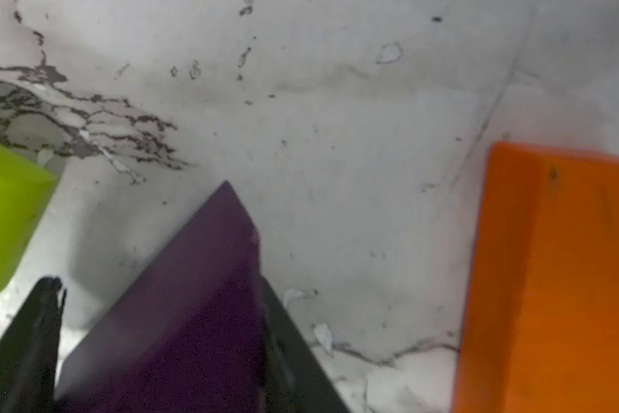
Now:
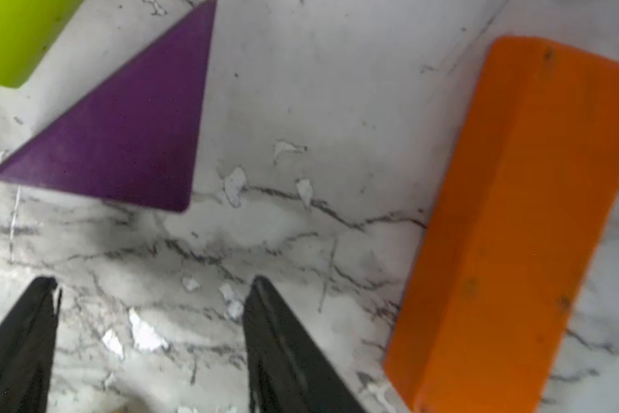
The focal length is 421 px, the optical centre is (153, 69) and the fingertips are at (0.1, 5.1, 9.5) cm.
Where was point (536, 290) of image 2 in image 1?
out of view
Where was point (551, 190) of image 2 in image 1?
[585, 312]
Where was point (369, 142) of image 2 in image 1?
[381, 273]
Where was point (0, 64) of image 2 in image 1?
out of view
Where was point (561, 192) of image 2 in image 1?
[597, 312]
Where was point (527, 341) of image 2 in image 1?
out of view
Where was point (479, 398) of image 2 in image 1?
out of view
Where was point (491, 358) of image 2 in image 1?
out of view
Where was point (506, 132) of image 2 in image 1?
[524, 259]
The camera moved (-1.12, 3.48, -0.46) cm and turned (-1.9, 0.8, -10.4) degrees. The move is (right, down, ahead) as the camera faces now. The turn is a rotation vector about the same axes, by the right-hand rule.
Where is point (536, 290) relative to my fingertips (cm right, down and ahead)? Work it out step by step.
Match in image 1: out of view, so can't triangulate
Depth by eye ~ 9.9 cm
Right of the camera ~ 9.1 cm
Down from the camera ~ 4.9 cm
Offset = (right, down, depth) - fingertips = (9.1, 4.9, 9.9) - (0.1, 5.1, 9.5) = (9.0, -0.2, 0.4) cm
Between the fingers? no
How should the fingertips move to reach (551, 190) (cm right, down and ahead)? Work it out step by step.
Match in image 1: (585, 312)
Lens distortion: small
Without the rotation = (585, 312) rotated by (1.9, -0.8, 10.4) degrees = (517, 361)
Parallax in y = 361 - 190 = 171 px
Pixels from centre = 361 - 69 = 292 px
Depth = (focal length * move down - pixels from centre * move ahead) / parallax = (421 * 3.48 - 292 * (-0.46)) / 171 = (1465.08 - (-134.32)) / 171 = 1599.4 / 171 = 9.4 cm
Right of the camera ~ 8.9 cm
Down from the camera ~ 2.5 cm
Offset = (right, down, depth) - fingertips = (8.9, 2.5, 9.4) - (0.1, 5.1, 9.5) = (8.8, -2.6, -0.1) cm
Between the fingers? no
